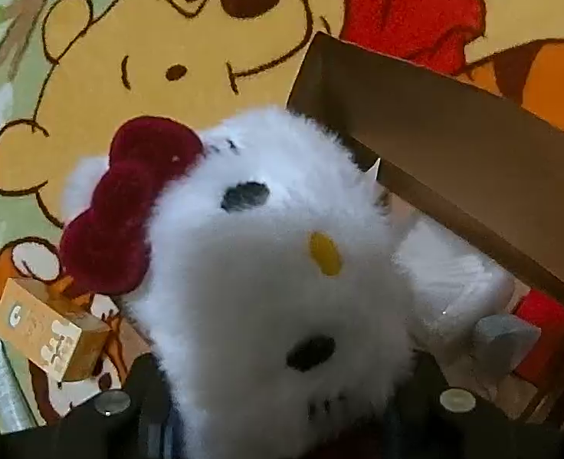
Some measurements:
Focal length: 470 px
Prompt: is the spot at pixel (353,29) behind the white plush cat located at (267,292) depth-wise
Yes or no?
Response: Yes

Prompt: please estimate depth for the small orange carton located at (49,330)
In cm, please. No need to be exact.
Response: Approx. 31 centimeters

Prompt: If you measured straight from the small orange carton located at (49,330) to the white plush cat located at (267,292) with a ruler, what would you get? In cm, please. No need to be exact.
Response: Approx. 29 centimeters

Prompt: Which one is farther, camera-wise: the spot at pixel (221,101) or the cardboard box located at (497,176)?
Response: The spot at pixel (221,101)

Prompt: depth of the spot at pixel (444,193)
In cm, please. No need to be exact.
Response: Approx. 25 centimeters

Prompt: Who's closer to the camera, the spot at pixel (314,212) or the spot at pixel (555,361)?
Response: The spot at pixel (314,212)

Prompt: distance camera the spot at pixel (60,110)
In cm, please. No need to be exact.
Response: Approx. 39 centimeters

